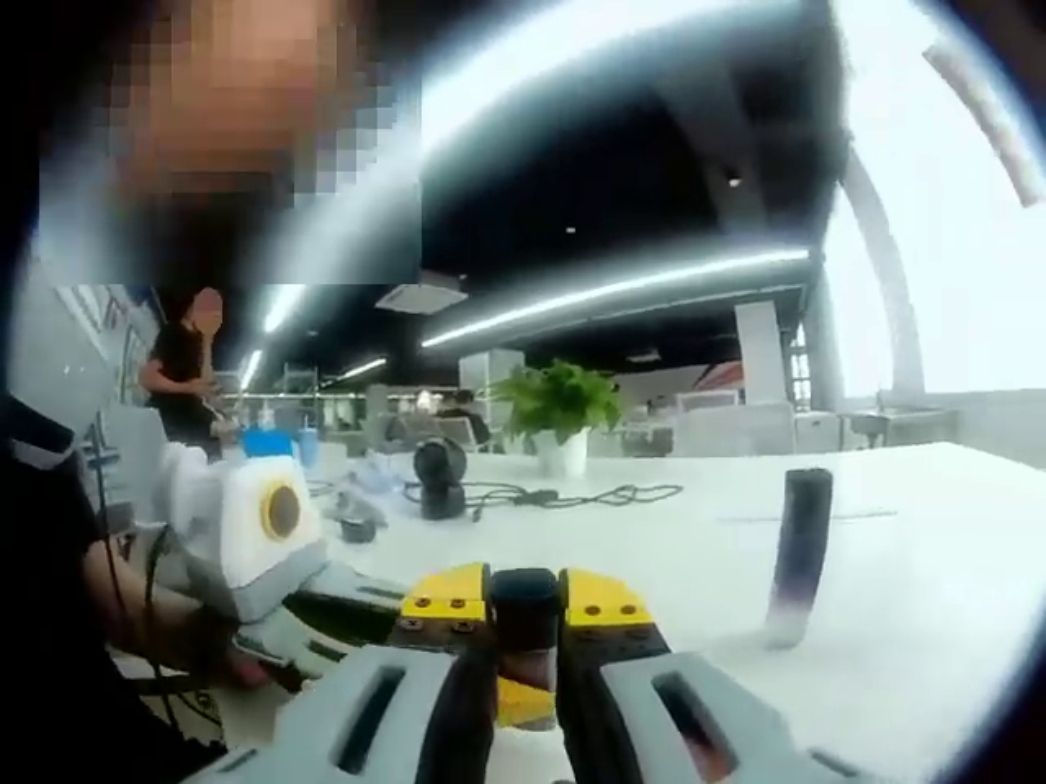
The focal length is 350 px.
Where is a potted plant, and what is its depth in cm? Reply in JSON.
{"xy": [561, 400], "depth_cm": 86.0}
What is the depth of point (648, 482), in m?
0.751
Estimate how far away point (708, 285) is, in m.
3.788
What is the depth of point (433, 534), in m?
0.470
